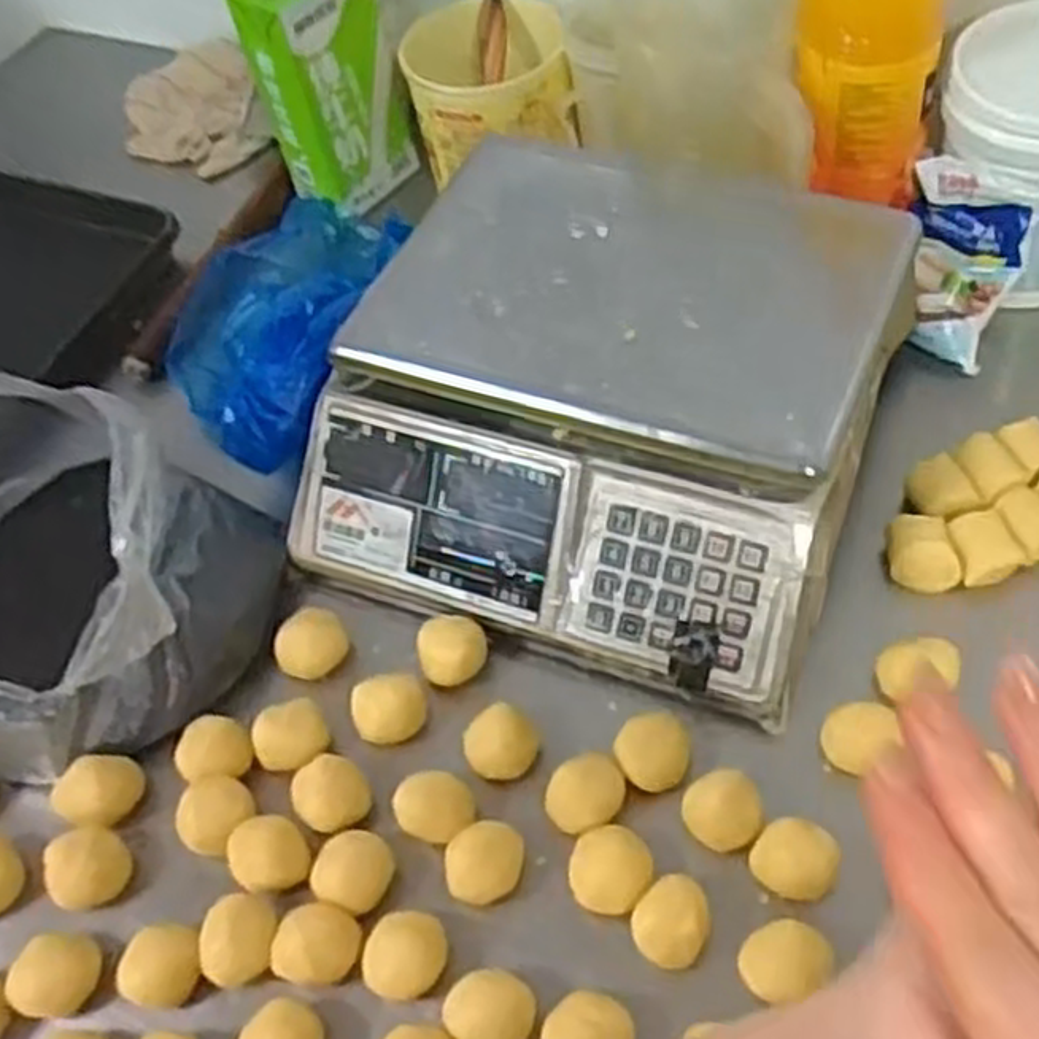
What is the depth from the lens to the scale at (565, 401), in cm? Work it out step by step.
Edge pixels: (336, 333), (851, 498)
True size across the view ~ 34.3 cm
Size in the image = sqrt((851 - 336)**2 + (498 - 333)**2) = 541 px
Focal length ~ 1140 px
Depth = focal length * true size / size in the image = 1140 * 34.3 / 541 = 72.3 cm
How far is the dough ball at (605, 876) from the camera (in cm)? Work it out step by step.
Edge pixels: (612, 824), (612, 916)
True size across the view ~ 4.9 cm
Size in the image = 916 - 824 = 92 px
Depth = focal length * true size / size in the image = 1140 * 4.9 / 92 = 60.7 cm
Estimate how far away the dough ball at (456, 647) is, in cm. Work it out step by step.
Edge pixels: (450, 614), (450, 689)
True size across the view ~ 4.6 cm
Size in the image = 689 - 614 = 75 px
Depth = focal length * true size / size in the image = 1140 * 4.6 / 75 = 69.9 cm
